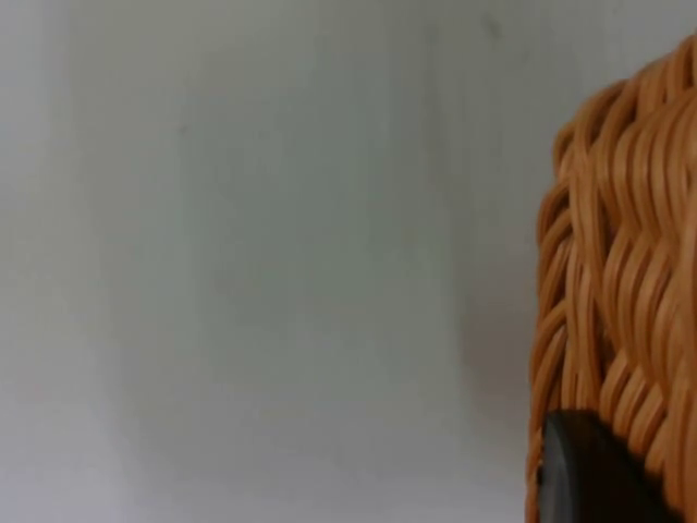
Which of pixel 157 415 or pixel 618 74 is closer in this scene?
pixel 157 415

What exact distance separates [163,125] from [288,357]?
3.21 inches

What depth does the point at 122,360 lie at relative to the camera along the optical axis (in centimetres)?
19.6

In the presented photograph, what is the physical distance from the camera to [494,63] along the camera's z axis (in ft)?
0.817

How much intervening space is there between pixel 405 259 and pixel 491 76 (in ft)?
0.251

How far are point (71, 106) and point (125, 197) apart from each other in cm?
2.8

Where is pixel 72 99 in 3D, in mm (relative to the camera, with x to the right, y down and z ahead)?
(-78, -48, 188)

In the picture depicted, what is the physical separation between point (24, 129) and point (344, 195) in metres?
0.097

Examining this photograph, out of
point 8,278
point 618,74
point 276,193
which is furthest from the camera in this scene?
point 618,74

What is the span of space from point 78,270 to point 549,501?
5.53 inches

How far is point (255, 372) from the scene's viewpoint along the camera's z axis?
0.213m

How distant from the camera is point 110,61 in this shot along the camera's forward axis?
19.1 cm

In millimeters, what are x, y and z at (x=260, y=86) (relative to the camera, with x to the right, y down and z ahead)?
(-29, -59, 211)

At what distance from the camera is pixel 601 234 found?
0.406ft

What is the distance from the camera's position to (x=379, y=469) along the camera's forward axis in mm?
234

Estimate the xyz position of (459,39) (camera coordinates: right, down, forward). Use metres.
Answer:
(0.038, -0.084, 0.242)

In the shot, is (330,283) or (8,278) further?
(330,283)

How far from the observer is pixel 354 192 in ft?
0.743

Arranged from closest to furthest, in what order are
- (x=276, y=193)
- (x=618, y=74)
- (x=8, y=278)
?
1. (x=8, y=278)
2. (x=276, y=193)
3. (x=618, y=74)

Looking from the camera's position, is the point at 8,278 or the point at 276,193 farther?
the point at 276,193

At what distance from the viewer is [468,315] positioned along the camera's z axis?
0.248 metres

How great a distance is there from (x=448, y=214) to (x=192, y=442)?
0.386 feet

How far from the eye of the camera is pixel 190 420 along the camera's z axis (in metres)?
0.205
